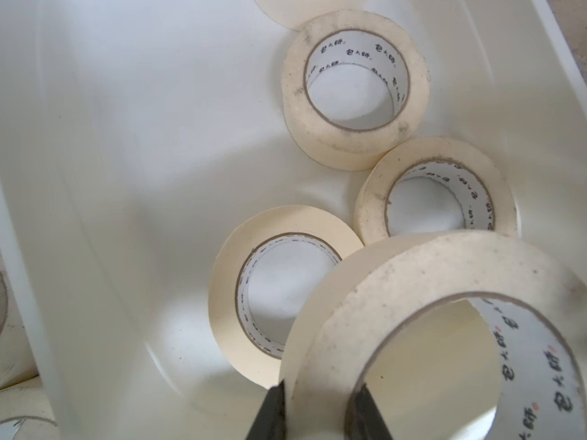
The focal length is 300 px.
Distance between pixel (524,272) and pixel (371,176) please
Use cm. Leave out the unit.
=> 14.0
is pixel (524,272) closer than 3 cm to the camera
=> no
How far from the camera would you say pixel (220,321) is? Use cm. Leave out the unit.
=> 20.3
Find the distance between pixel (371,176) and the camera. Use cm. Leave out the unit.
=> 21.7
